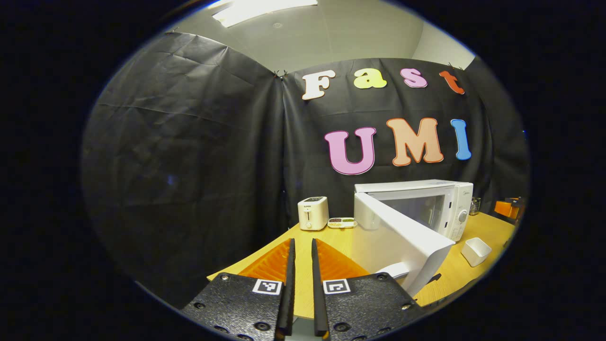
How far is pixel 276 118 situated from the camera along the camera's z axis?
3.130ft

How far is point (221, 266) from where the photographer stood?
461mm

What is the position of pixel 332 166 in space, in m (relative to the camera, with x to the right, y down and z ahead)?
(0.183, -0.048, 0.897)

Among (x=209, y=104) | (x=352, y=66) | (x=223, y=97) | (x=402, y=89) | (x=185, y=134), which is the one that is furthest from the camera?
(x=352, y=66)

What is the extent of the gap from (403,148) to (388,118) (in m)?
0.218

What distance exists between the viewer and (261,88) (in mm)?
838

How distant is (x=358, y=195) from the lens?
362 mm

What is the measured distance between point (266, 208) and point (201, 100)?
0.706 m

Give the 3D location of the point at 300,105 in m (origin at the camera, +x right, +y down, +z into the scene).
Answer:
(-0.007, -0.552, 0.989)

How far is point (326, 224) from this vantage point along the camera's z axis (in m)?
0.782

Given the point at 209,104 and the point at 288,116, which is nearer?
the point at 209,104

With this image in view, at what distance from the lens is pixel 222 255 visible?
48.4cm

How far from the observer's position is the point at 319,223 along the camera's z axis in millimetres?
698

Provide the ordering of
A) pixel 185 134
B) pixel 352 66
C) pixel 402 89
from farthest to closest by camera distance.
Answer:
1. pixel 352 66
2. pixel 402 89
3. pixel 185 134

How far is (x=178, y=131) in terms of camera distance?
39.1 centimetres

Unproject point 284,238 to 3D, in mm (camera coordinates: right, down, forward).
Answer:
(-76, 321, 596)

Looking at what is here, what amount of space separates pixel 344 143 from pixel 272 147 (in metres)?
0.437

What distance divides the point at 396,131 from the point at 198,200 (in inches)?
39.97

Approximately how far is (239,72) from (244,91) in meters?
0.164

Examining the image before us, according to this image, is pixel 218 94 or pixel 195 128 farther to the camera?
pixel 218 94

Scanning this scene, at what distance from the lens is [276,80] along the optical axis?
103.2 cm

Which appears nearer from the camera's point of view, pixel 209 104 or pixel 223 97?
pixel 209 104

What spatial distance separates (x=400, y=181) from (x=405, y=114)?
1.469ft
